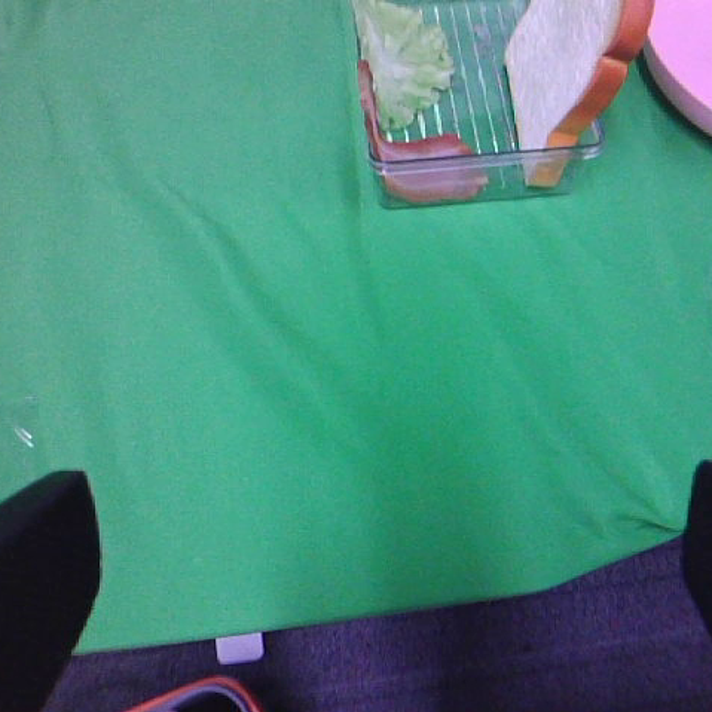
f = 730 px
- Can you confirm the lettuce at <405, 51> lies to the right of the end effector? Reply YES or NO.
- YES.
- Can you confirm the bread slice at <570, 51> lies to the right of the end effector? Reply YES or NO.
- YES.
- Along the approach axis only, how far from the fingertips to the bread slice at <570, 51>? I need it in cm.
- Approx. 32.0 cm.
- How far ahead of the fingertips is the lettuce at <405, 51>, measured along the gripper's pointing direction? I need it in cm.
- Approx. 42.0 cm.
